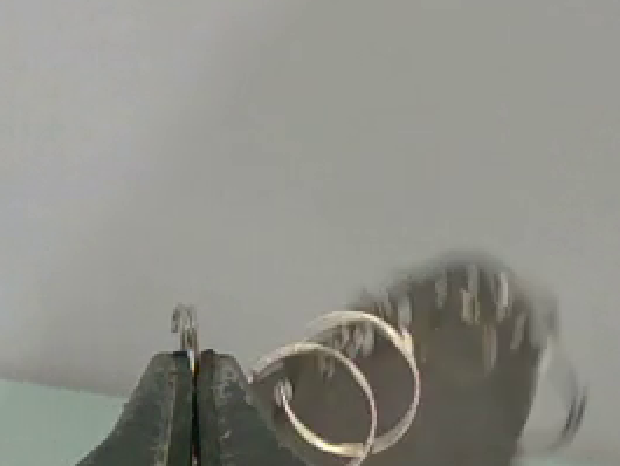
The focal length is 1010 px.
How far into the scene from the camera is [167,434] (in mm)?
105

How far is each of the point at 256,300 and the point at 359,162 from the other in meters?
0.131

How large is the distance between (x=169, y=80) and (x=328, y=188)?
125mm

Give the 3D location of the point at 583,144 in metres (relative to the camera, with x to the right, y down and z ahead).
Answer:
(0.155, -0.051, 0.601)

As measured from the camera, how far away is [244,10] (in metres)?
0.619

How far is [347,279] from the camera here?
68.1 cm

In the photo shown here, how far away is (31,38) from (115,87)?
2.64 inches

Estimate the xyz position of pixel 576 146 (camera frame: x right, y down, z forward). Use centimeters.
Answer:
(15.2, -5.0, 60.3)

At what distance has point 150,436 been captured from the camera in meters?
0.103

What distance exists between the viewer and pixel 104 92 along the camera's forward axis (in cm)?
66.9

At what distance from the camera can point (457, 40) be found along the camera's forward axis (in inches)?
23.42

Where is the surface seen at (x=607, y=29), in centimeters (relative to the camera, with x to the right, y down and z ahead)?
(15.9, -11.1, 57.1)

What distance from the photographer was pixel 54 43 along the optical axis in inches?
26.14

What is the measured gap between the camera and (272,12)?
2.018ft

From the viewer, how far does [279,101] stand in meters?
0.640
